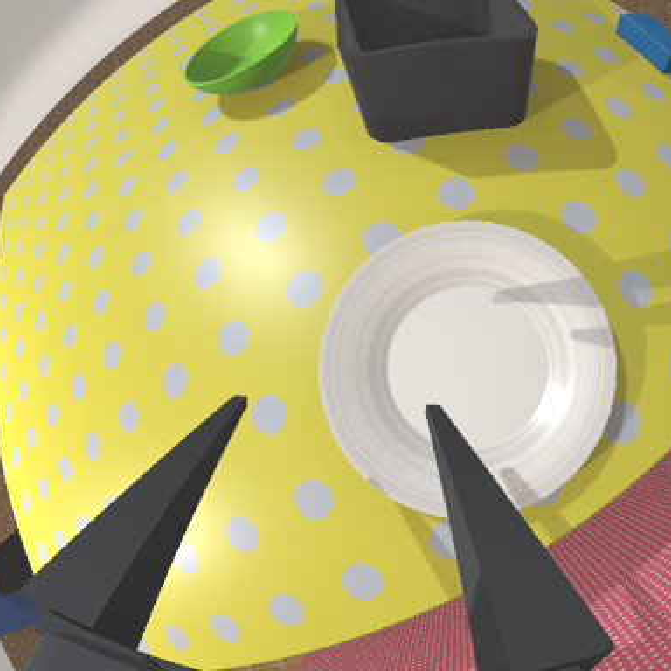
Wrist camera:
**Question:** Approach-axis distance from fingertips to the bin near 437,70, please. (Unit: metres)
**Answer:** About 0.095 metres.

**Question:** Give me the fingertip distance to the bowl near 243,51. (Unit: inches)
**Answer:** About 15.3 inches.

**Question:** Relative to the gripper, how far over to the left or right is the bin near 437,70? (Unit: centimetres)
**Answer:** Right 5.3 centimetres.

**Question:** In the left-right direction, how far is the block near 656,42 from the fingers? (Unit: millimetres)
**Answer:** Right 274 millimetres.

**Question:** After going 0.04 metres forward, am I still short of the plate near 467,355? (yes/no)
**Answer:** Yes.

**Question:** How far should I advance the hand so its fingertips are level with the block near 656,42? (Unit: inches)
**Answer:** About 5.5 inches.

